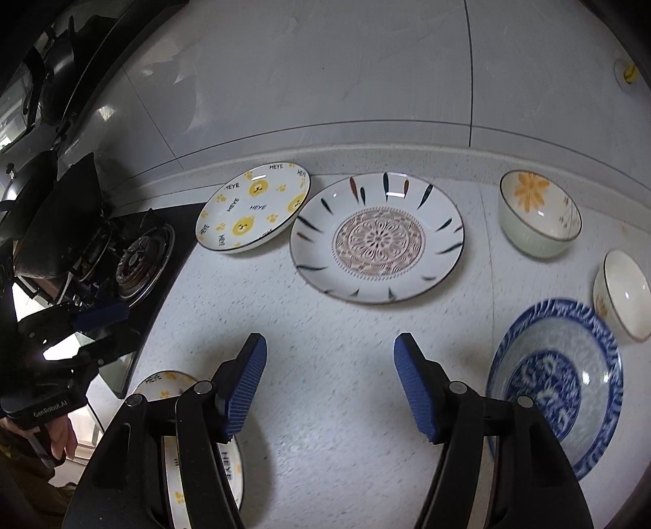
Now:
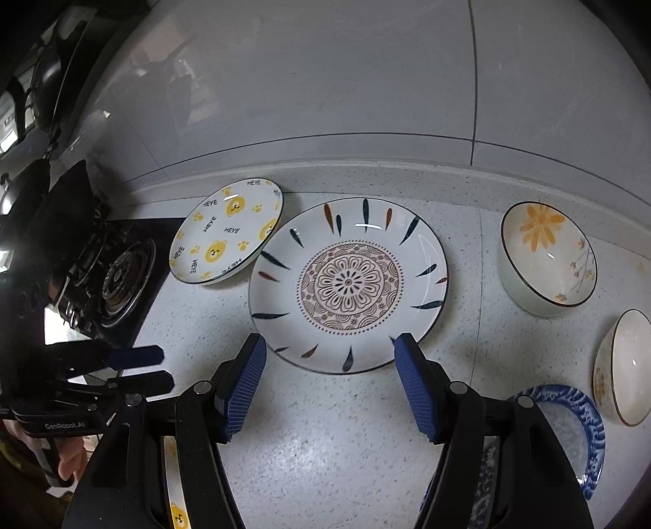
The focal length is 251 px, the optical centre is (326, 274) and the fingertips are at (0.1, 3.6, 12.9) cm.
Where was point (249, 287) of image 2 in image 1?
[288, 247]
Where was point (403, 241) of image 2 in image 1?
[420, 205]
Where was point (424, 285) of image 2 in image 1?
[444, 236]
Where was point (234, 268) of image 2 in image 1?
[266, 236]
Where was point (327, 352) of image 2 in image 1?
[369, 292]
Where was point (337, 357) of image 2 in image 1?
[379, 295]
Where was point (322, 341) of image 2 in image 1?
[362, 286]
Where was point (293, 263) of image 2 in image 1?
[325, 227]
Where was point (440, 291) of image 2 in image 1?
[458, 237]
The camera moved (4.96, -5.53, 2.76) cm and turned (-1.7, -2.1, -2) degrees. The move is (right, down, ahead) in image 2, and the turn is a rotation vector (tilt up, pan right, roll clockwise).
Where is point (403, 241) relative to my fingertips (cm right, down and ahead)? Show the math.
Match in image 1: (420, 205)
Lens distortion: too large to triangulate
Estimated depth: about 25.4 cm
Right of the camera: about 8.1 cm
Down from the camera: about -3.6 cm
From the fingertips = (right, down, depth) - fingertips = (8.1, -3.6, 25.4) - (0.1, 3.6, 12.9) = (8.0, -7.2, 12.5) cm
Between the fingers? no
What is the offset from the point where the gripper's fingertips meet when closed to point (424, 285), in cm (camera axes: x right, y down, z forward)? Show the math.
Match in image 1: (444, 236)
Lens distortion: too large to triangulate
Estimated depth: about 22.1 cm
Right of the camera: about 9.2 cm
Down from the camera: about 1.0 cm
From the fingertips = (right, down, depth) - fingertips = (9.2, 1.0, 22.1) - (0.1, 3.6, 12.9) = (9.1, -2.6, 9.2) cm
Between the fingers? no
